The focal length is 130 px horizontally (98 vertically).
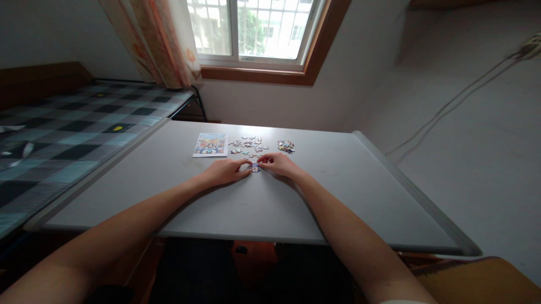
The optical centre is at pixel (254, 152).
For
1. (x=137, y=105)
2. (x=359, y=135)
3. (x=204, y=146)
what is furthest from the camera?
(x=137, y=105)

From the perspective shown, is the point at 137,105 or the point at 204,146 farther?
the point at 137,105

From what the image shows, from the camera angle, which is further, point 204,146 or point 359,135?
point 359,135

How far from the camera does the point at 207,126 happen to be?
548mm

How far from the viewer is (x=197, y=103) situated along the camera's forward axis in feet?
3.698

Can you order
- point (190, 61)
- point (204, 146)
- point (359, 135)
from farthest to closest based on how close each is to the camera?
1. point (190, 61)
2. point (359, 135)
3. point (204, 146)

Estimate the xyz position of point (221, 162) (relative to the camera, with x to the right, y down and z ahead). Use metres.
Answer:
(-0.082, 0.034, 0.332)

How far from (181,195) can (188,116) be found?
40.38 inches

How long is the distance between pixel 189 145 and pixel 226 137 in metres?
0.132

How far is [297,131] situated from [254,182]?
0.340 metres

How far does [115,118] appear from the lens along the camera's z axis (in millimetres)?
736

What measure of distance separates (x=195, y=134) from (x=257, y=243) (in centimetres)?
84.9

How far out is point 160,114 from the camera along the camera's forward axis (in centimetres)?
79.3

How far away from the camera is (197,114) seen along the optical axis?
119.1cm

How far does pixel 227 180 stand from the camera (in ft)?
1.047

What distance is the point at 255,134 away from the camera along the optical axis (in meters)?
0.517

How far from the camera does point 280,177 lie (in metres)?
0.368

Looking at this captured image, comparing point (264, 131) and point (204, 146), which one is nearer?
point (204, 146)

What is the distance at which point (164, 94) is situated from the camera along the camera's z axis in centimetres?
95.7

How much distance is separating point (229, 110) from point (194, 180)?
1.228m

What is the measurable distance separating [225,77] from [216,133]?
0.898 meters

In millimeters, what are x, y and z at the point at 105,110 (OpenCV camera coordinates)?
(-885, -327, 791)

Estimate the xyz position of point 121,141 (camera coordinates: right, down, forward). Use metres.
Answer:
(-0.563, -0.059, 0.567)
